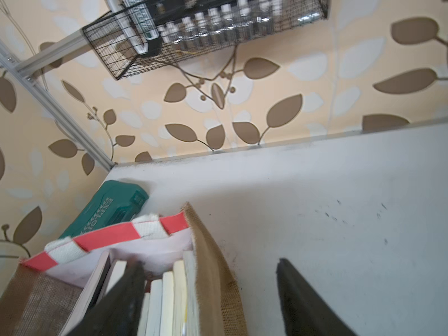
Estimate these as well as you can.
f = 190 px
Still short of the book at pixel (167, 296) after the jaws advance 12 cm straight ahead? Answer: No.
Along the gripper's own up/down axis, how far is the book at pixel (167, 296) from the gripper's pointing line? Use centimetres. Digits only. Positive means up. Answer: -13.9
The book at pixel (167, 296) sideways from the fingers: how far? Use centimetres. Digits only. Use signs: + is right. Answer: -4.7
